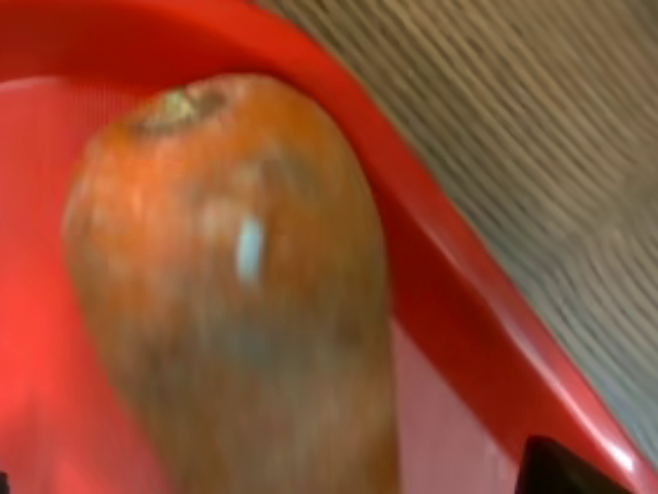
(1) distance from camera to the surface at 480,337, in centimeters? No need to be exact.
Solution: Approx. 12 centimeters.
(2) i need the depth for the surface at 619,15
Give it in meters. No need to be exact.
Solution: Approx. 0.12 meters.
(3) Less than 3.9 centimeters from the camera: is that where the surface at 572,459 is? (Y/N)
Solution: N.
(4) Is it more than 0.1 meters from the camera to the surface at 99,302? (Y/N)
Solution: N.
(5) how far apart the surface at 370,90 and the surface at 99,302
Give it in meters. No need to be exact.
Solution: Approx. 0.05 meters.
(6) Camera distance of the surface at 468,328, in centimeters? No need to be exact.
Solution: Approx. 11 centimeters.
